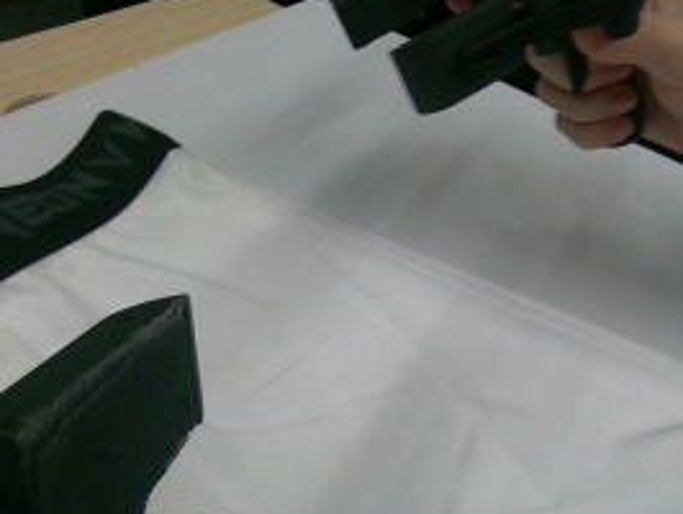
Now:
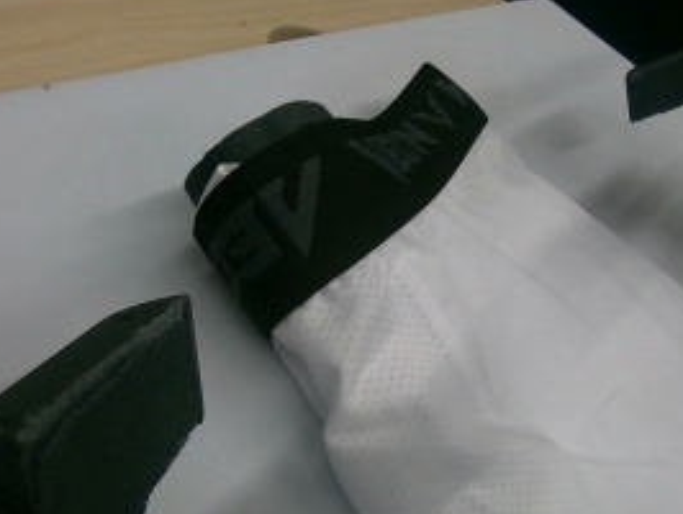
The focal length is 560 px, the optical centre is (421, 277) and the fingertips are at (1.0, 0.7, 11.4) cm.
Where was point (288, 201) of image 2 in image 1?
out of view
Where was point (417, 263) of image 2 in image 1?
[31, 305]
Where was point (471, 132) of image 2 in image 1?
[151, 164]
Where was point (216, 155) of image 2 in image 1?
out of view
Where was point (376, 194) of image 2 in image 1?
out of view
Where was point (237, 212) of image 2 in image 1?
out of view
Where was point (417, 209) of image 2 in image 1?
[37, 257]
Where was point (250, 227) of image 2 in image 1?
out of view
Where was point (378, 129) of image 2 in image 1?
[29, 190]
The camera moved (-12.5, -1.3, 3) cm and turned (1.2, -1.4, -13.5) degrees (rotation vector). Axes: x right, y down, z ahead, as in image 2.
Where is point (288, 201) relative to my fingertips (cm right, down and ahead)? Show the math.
Same point in image 1: out of view, so can't triangulate
Depth by eye ≈ 13.7 cm
Right of the camera = (x - centre x) · depth / focal length = (288 - 421) · 13.7 / 560 = -3.3 cm
Down from the camera = (y - centre y) · depth / focal length = (201 - 277) · 13.7 / 560 = -1.9 cm
Offset = (right, down, depth) - fingertips = (-3.3, -1.9, 13.7) - (1.0, 0.7, 11.4) = (-4.3, -2.6, 2.3) cm
Between the fingers? no
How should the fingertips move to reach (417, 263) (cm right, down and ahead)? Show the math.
Same point in image 1: (31, 305)
Lens distortion: small
With the camera's turn undone = (31, 305) rotated by (-1.2, 1.4, 13.5) degrees = (54, 227)
Shift in x = 54 - 417 = -363 px
Pixels from centre = 54 - 421 = -367 px
Depth = (focal length · move right - pixels from centre · move ahead) / shift = (560 · (-12.5) - (-367) · 3) / (-363) = (-7000 - (-1101)) / (-363) = -5899 / (-363) = 16.3 cm
Right of the camera = (x - centre x) · depth / focal length = (417 - 421) · 16.3 / 560 = -0.1 cm
Down from the camera = (y - centre y) · depth / focal length = (263 - 277) · 16.3 / 560 = -0.4 cm
Offset = (right, down, depth) - fingertips = (-0.1, -0.4, 16.3) - (1.0, 0.7, 11.4) = (-1.1, -1.1, 4.9) cm
Between the fingers? no
